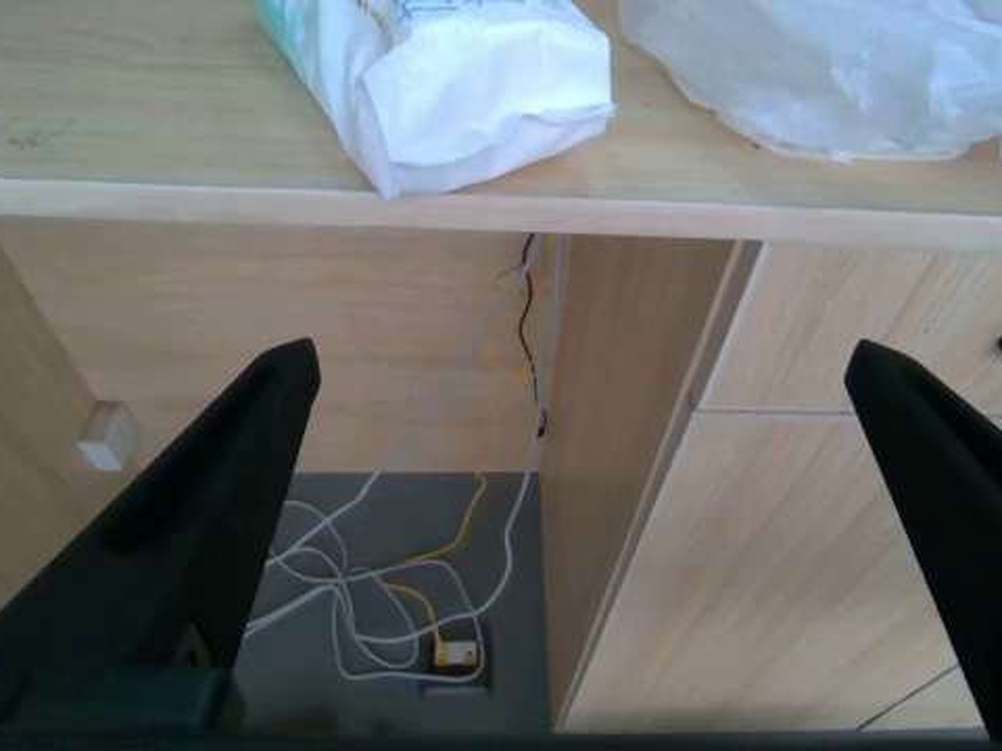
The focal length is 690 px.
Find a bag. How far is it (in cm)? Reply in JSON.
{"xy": [462, 84], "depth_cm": 27.2}
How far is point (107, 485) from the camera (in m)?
1.135
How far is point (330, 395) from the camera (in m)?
1.142
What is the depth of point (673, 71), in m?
0.386
